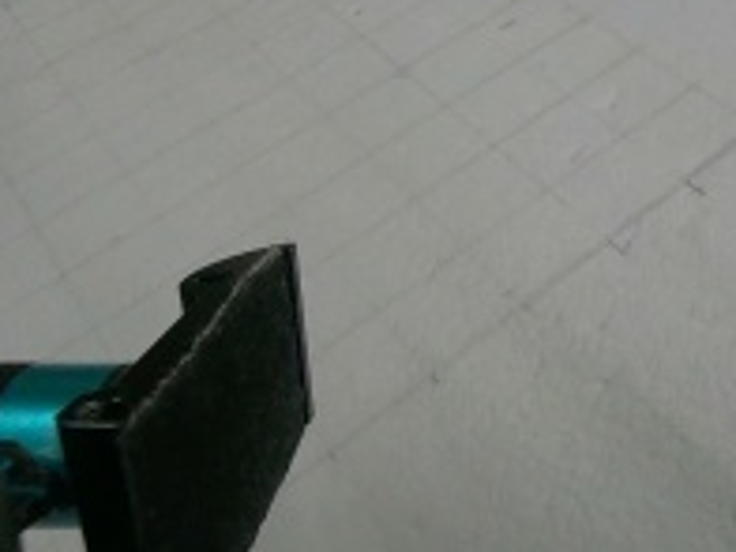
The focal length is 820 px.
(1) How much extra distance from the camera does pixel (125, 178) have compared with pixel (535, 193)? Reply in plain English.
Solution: 1.4 inches more distance.
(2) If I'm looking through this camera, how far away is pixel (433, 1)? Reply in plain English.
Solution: Approximately 9.1 inches.
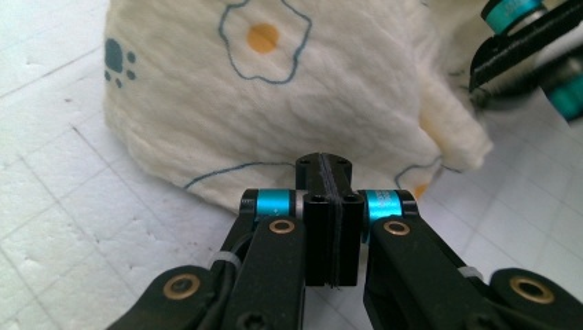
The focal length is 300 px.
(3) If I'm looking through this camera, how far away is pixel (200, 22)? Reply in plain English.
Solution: Approximately 3.5 inches.
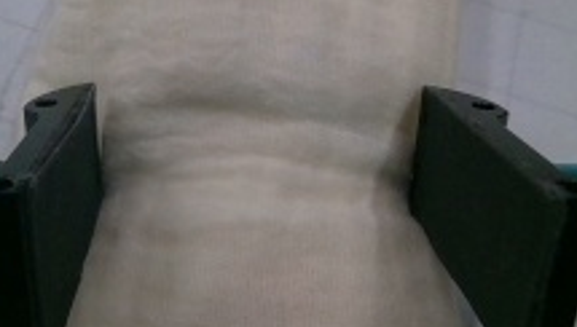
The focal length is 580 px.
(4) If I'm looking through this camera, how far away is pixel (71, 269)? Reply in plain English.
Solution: Approximately 2.8 inches.
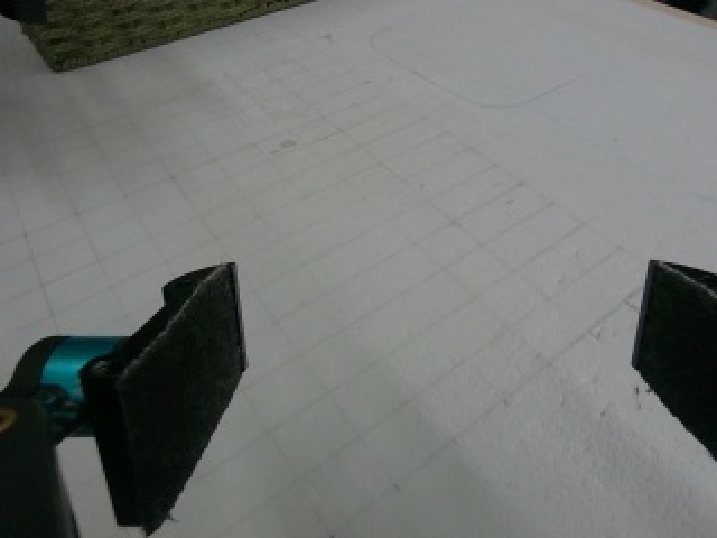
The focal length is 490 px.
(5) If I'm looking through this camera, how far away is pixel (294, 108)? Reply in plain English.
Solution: Approximately 12.0 inches.
